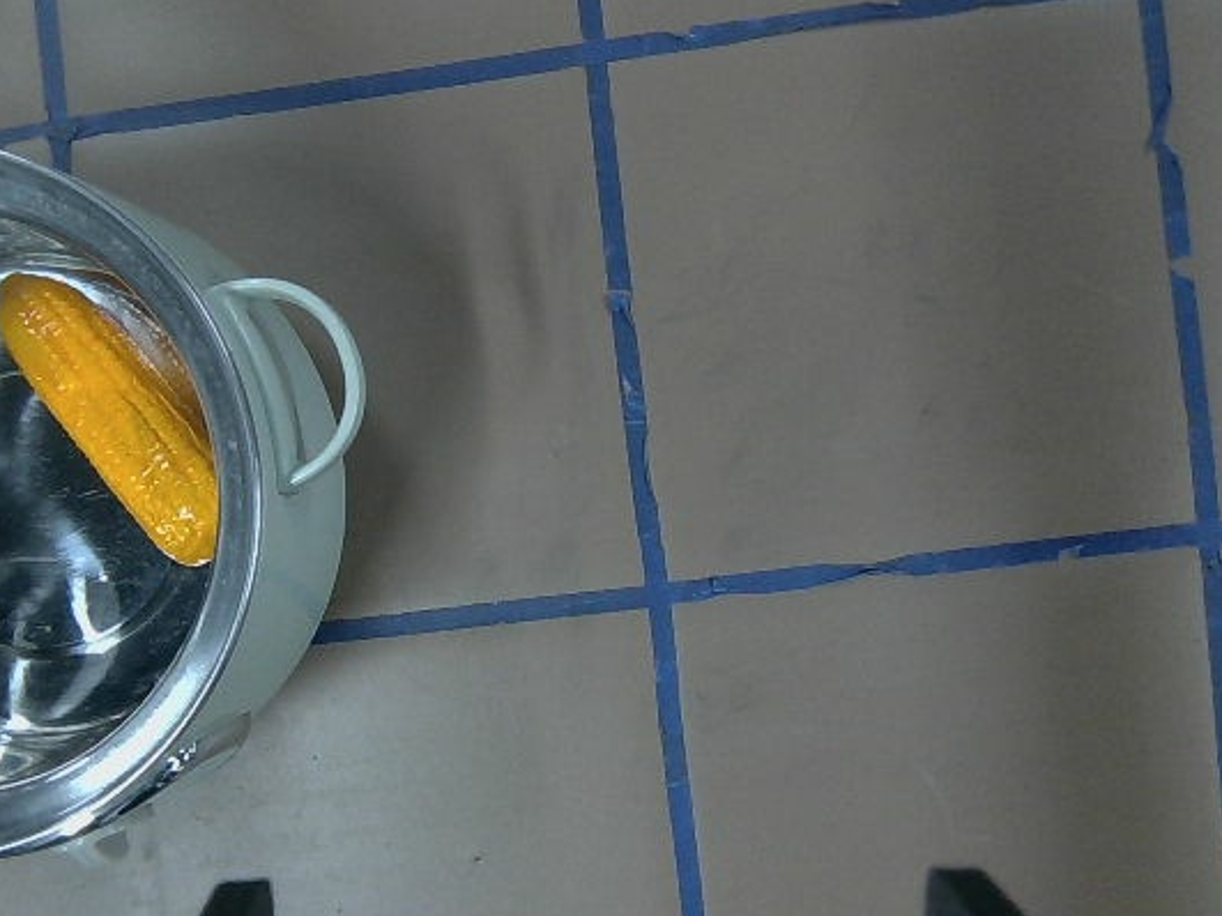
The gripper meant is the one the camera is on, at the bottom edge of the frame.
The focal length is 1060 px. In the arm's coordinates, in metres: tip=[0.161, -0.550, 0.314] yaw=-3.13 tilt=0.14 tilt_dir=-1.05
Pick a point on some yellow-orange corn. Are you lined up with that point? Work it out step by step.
Yellow-orange corn: pixel (113, 413)
Spot straight below the gripper: (592, 663)
Gap right in the image ≈ -0.179 m
Gap up in the image ≈ 0.106 m
Image right, in the arm's axes = (cos(yaw), sin(yaw)) = (cos(-3.13), sin(-3.13)) = (-1.000, -0.012)
Image up, in the arm's axes = (-sin(yaw), cos(yaw)) = (0.012, -1.000)
Move = gap right · image right + gap up · image up = -0.179 · (-1.000, -0.012) + 0.106 · (0.012, -1.000) = (0.180, -0.104) m
Goal = tip + move = (0.161, -0.550) + (0.180, -0.104) = (0.341, -0.654) m
Length of the move = √(0.180² + (-0.104)²) = 0.208 m
Lined up (within 0.02 m)? 0.208 ≥ 0.02, so no
